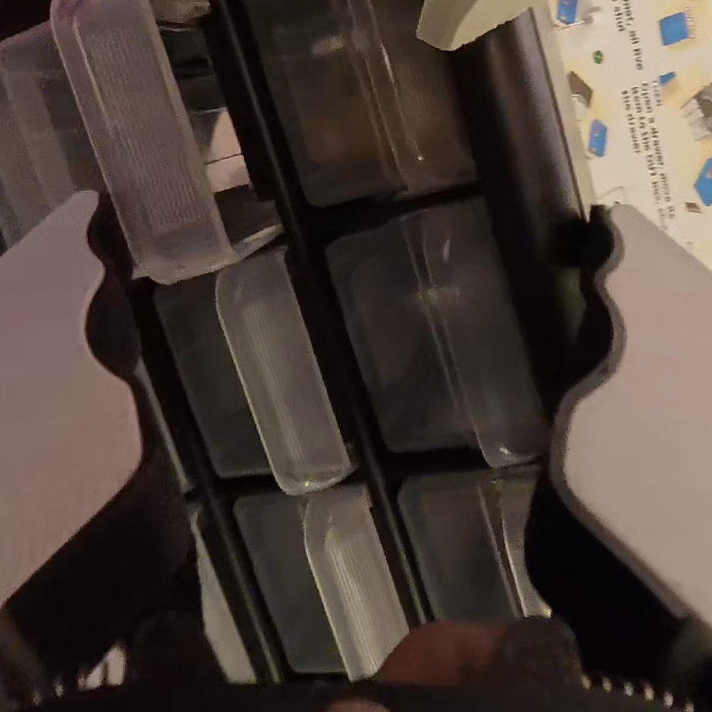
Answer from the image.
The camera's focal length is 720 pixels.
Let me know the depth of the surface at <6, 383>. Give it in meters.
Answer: About 0.084 m.
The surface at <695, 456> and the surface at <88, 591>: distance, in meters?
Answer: About 0.062 m.
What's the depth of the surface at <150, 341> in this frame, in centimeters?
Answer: About 17.8 cm.
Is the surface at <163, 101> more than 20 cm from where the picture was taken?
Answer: Nope.
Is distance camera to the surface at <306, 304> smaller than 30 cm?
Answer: Yep.
